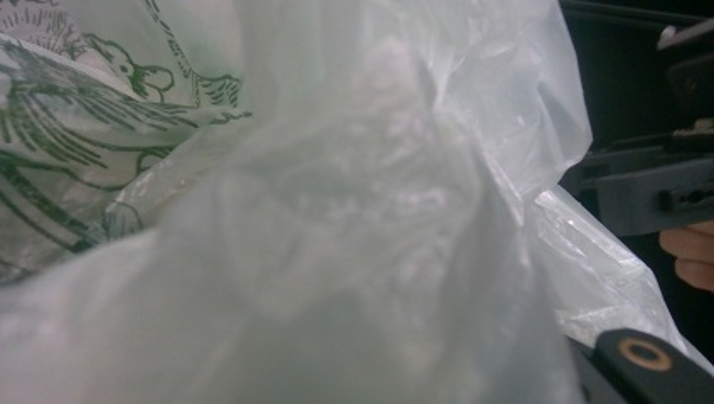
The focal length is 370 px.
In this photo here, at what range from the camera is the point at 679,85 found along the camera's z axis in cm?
19.1
